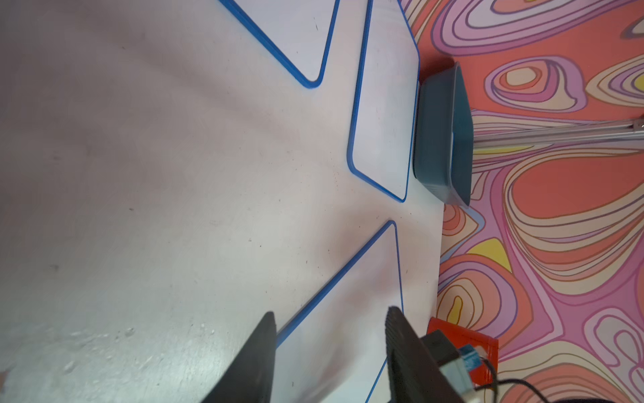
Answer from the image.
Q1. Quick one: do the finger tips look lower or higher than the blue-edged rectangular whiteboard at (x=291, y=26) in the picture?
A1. Lower

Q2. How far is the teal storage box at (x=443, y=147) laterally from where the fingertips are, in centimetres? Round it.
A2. Right 23 cm

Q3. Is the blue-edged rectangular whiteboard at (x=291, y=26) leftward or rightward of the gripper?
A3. Left

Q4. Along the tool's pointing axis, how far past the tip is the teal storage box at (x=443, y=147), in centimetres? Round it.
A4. 35 cm

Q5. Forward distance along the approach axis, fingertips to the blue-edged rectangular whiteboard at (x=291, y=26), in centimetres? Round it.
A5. 18 cm

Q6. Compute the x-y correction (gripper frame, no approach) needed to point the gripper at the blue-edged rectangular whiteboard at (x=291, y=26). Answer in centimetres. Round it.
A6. Left 3 cm, up 13 cm

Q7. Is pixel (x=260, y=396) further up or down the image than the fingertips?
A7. Down

